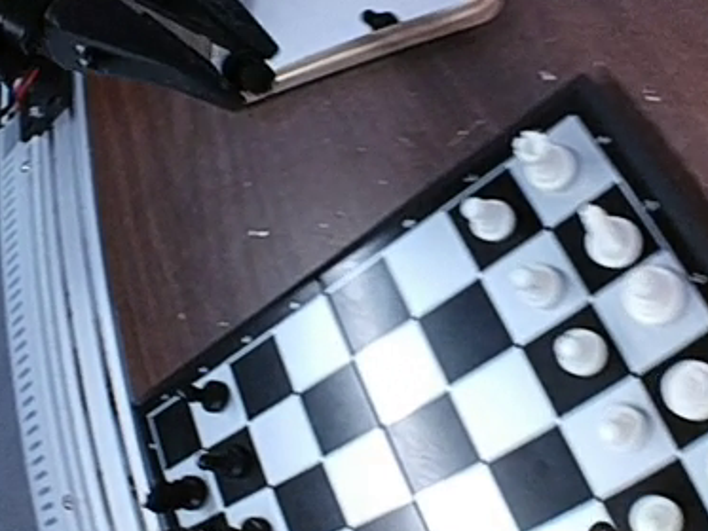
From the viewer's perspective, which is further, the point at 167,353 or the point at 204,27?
the point at 167,353

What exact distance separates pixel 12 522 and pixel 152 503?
0.743 feet

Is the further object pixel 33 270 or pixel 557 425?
pixel 33 270

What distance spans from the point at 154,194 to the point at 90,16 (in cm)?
21.2

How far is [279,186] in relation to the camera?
1.082 ft

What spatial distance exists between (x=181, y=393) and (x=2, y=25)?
20.2 centimetres

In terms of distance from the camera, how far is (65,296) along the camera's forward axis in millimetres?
421

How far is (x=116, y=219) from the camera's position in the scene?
404 millimetres

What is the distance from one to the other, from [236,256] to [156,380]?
87mm

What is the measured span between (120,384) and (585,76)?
306 mm

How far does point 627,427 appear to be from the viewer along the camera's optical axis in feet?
0.646

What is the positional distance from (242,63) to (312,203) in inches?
4.11

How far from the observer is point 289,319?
0.288 metres

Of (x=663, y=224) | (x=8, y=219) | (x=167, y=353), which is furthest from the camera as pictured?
(x=8, y=219)

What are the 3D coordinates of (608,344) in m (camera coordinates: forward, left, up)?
(0.210, -0.087, -0.028)

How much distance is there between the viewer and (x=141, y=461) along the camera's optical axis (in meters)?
0.350

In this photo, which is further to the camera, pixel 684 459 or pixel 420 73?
pixel 420 73

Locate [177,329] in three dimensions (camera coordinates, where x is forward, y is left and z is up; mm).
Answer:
(351, 98, -36)

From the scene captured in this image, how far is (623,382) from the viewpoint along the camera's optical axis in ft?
0.668

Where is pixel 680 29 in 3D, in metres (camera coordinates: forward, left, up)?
(0.229, -0.134, 0.096)

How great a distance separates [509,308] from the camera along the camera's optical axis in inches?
9.16

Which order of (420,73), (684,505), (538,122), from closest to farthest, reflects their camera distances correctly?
(684,505) → (538,122) → (420,73)

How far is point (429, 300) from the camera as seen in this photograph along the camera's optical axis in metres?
0.252
